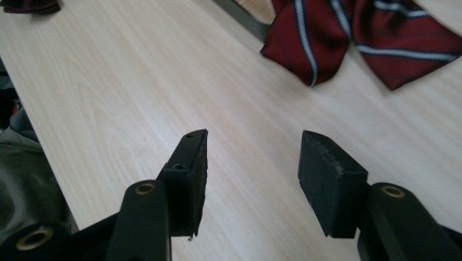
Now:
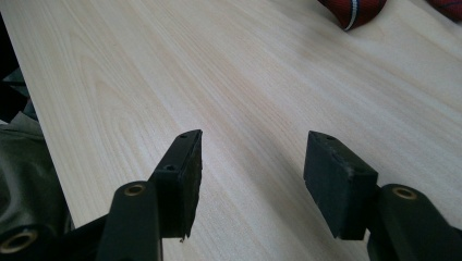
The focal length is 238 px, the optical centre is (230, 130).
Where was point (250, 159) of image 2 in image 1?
[232, 189]
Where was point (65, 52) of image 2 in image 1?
[62, 77]
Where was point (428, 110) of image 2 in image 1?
[365, 158]
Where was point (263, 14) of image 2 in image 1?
[244, 62]
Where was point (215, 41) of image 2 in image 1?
[202, 83]
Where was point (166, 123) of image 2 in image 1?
[161, 154]
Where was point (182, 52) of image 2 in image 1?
[174, 90]
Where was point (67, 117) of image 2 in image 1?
[69, 143]
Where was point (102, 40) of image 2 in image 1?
[98, 70]
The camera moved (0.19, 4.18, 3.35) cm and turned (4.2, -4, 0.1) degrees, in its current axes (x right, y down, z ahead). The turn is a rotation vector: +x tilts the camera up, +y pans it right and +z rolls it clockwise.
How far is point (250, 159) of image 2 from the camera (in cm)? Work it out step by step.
Same point in image 1: (232, 189)
Lens distortion: small
Without the rotation = (232, 189) rotated by (-4.2, 4, -0.1) degrees = (249, 208)
Parallax in y = 208 - 159 = 49 px
Pixels from centre = 208 - 130 = 78 px
Depth = (focal length * move down - pixels from centre * move ahead) / parallax = (238 * 4.18 - 78 * 3.35) / 49 = (994.84 - 261.3) / 49 = 733.54 / 49 = 15.0 cm
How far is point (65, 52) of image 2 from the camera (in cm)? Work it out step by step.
Same point in image 1: (62, 77)
Lens distortion: small
Without the rotation = (62, 77) rotated by (-4.2, 4, -0.1) degrees = (88, 97)
Parallax in y = 97 - 52 = 45 px
Pixels from centre = 97 - 130 = -33 px
Depth = (focal length * move down - pixels from centre * move ahead) / parallax = (238 * 4.18 - (-33) * 3.35) / 45 = (994.84 - (-110.55)) / 45 = 1105.39 / 45 = 24.6 cm
